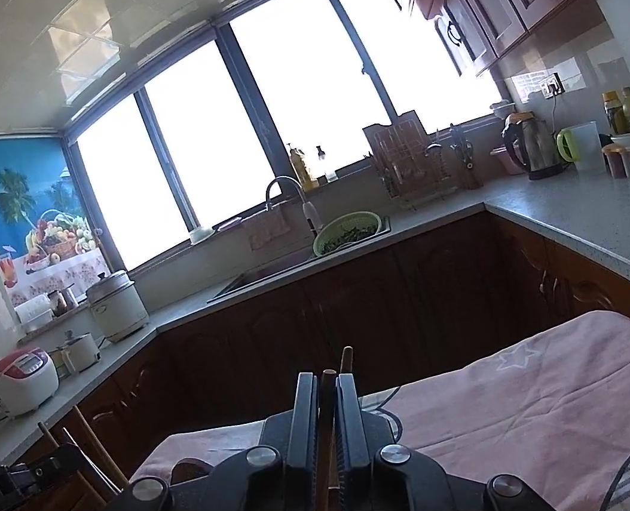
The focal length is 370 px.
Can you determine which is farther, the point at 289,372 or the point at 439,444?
the point at 289,372

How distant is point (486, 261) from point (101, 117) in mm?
2492

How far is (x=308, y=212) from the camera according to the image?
5.646 ft

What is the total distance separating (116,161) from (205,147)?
0.692 m

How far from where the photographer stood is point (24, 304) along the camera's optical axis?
1.393 meters

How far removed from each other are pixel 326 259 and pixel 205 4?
5.440 ft

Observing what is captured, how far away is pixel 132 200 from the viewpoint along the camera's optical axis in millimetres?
2241

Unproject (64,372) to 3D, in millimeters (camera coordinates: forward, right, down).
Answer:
(1260, -1089, 476)

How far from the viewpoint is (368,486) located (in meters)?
0.069

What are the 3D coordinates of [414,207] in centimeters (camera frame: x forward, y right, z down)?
(159.0, 44.1, -21.8)

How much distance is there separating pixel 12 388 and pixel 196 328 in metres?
0.822

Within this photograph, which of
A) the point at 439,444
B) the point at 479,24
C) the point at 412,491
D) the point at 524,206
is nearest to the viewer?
the point at 412,491

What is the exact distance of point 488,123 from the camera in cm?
159.2

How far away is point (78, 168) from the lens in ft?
7.191

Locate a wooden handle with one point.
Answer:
(329,416)

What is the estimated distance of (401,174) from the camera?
1.575 meters

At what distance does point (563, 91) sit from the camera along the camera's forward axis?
1144 millimetres

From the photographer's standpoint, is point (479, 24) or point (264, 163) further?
point (264, 163)
